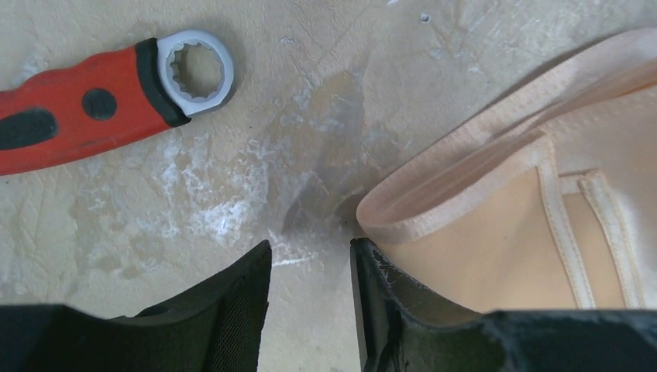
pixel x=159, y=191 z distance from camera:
6.1 inches
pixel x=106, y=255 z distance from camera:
6.6 inches
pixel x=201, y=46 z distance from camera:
5.2 inches
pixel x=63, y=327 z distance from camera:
1.5 inches
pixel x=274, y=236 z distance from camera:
6.3 inches
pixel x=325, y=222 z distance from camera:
6.1 inches
